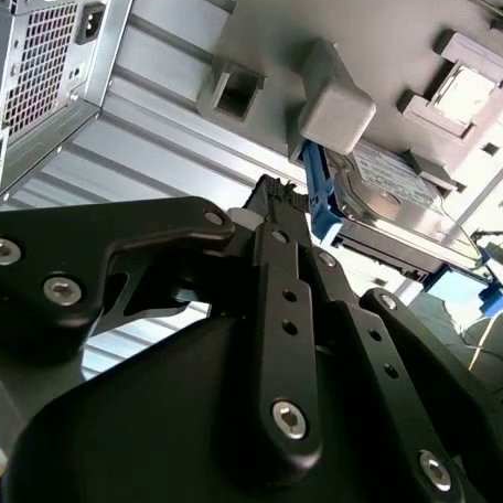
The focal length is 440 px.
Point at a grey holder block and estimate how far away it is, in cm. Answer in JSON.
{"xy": [335, 117], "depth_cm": 20.4}
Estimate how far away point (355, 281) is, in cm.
43.7
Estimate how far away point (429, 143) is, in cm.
34.9
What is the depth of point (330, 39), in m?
0.313
